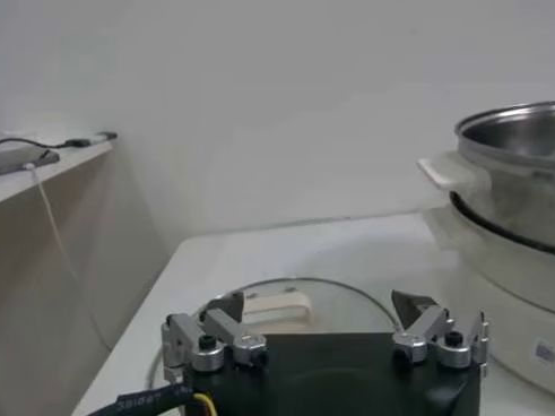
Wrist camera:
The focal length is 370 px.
<question>Is distance camera to the point at (344, 102) smaller than 19 in? (yes/no)</question>
<answer>No</answer>
<question>Based on this photo, what's the distance between the point at (70, 176) and the point at (52, 377)?</question>
<answer>20.9 in</answer>
<question>Which of the point at (29, 382) or the point at (391, 211) is the shorter distance from the camera?</question>
<answer>The point at (391, 211)</answer>
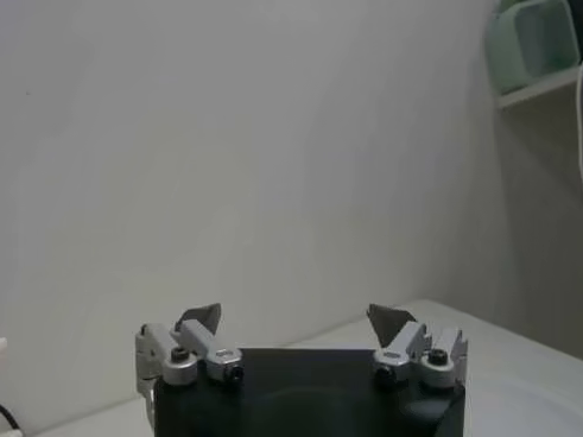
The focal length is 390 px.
<question>Is distance camera to the point at (569, 162) smaller than 40 in? (yes/no)</question>
<answer>Yes</answer>
<question>Based on this photo, what's the distance between the point at (306, 229) and the point at (204, 216)?</question>
<answer>6.3 in</answer>
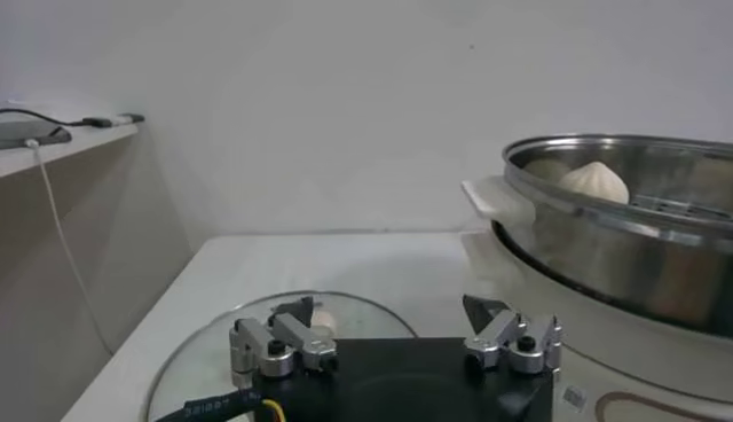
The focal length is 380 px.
<question>Is distance camera to the point at (711, 205) smaller than 27 in? (yes/no)</question>
<answer>Yes</answer>
<question>Based on this photo, what's the distance between the point at (26, 188) and the point at (600, 346)?</question>
<answer>34.6 in</answer>
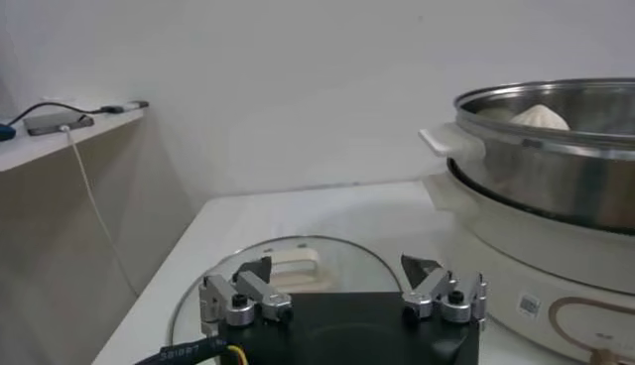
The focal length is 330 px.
<question>Is distance camera to the point at (191, 122) smaller than 50 in? (yes/no)</question>
<answer>Yes</answer>
<question>Based on this photo, what's the distance between the point at (472, 268) and the point at (190, 30)?</question>
<answer>23.9 in</answer>
